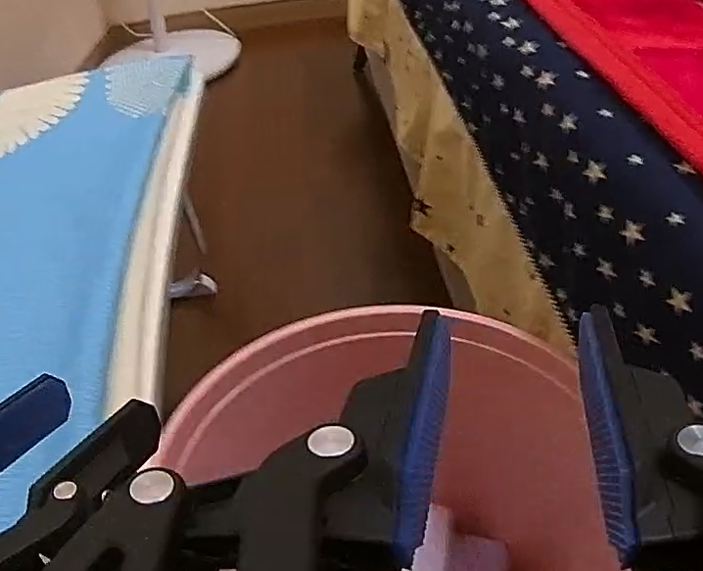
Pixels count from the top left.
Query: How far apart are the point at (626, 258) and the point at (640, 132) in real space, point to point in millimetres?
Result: They're about 60 mm apart.
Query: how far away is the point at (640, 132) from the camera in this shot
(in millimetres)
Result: The camera is 245 mm from the point at (640, 132).
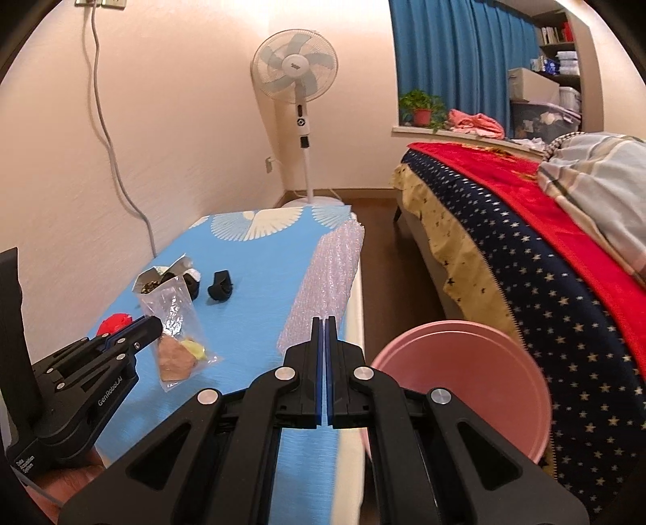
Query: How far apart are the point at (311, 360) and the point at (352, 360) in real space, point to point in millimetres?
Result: They're about 16 mm apart.
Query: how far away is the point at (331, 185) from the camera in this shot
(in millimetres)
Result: The camera is 1598 mm from the point at (331, 185).
